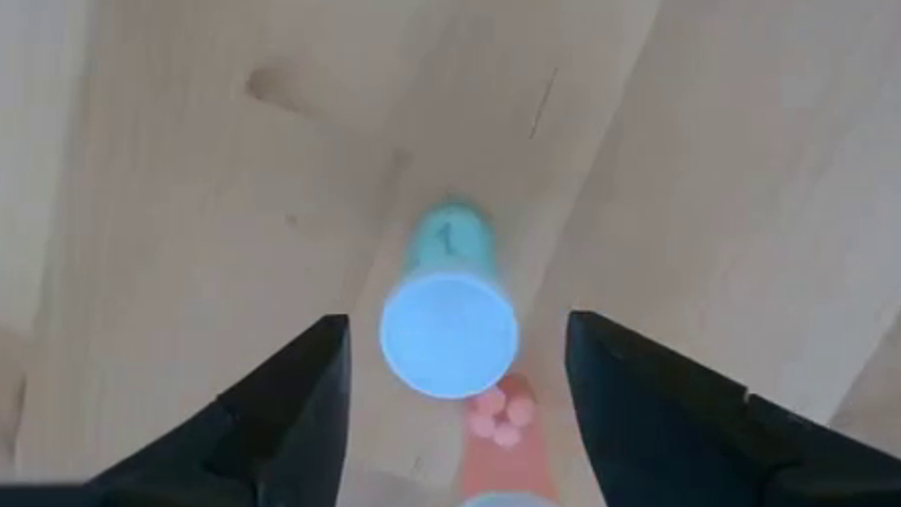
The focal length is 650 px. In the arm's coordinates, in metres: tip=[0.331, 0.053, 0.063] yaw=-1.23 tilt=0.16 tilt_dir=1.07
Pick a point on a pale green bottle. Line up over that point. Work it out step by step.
Pale green bottle: pixel (448, 315)
Going straight down, the gripper lands at: (463, 319)
Offset right in the image ≈ -0.003 m
Offset up in the image ≈ 0.001 m
Image right, in the arm's axes = (cos(yaw), sin(yaw)) = (cos(-1.23), sin(-1.23)) = (0.334, -0.942)
Image up, in the arm's axes = (-sin(yaw), cos(yaw)) = (0.942, 0.334)
Move = offset right * image right + offset up * image up = -0.003 * (0.334, -0.942) + 0.001 * (0.942, 0.334) = (0.000, 0.003) m
New position = tip + move = (0.331, 0.053) + (0.000, 0.003) = (0.331, 0.056) m
Distance to move = sqrt(0.000^2 + 0.003^2) = 0.003 m
Lined up before the move (within 0.02 m)? 0.003 < 0.02, so yes
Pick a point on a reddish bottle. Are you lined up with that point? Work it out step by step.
Reddish bottle: pixel (504, 480)
Going straight down, the gripper lands at: (463, 319)
Offset right in the image ≈ 0.010 m
Offset up in the image ≈ -0.049 m
Image right, in the arm's axes = (cos(yaw), sin(yaw)) = (cos(-1.23), sin(-1.23)) = (0.334, -0.942)
Image up, in the arm's axes = (-sin(yaw), cos(yaw)) = (0.942, 0.334)
Move = offset right * image right + offset up * image up = 0.010 * (0.334, -0.942) + (-0.049) * (0.942, 0.334) = (-0.043, -0.026) m
New position = tip + move = (0.331, 0.053) + (-0.043, -0.026) = (0.288, 0.027) m
Distance to move = sqrt((-0.043)^2 + (-0.026)^2) = 0.050 m
Lined up (within 0.02 m)? 0.050 >= 0.02, so no
